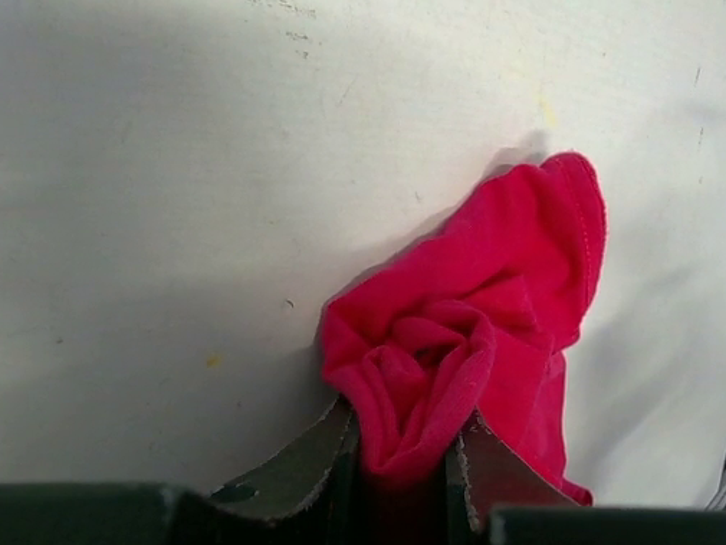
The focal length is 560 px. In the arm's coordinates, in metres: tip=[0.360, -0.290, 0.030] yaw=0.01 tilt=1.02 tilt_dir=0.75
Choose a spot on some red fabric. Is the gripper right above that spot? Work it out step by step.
Red fabric: pixel (476, 315)
Where the gripper would land: (370, 377)
Error right in the picture ≈ 0.015 m
Error up in the picture ≈ 0.020 m
Picture right, in the arm's axes = (cos(yaw), sin(yaw)) = (cos(0.01), sin(0.01)) = (1.000, 0.010)
Picture up, in the arm's axes = (-sin(yaw), cos(yaw)) = (-0.010, 1.000)
Move = error right × picture right + error up × picture up = 0.015 × (1.000, 0.010) + 0.020 × (-0.010, 1.000) = (0.015, 0.020) m
Goal = tip + move = (0.360, -0.290) + (0.015, 0.020) = (0.375, -0.270) m
Length of the move = √(0.015² + 0.020²) = 0.025 m
Lined up (within 0.02 m)? 0.025 ≥ 0.02, so no
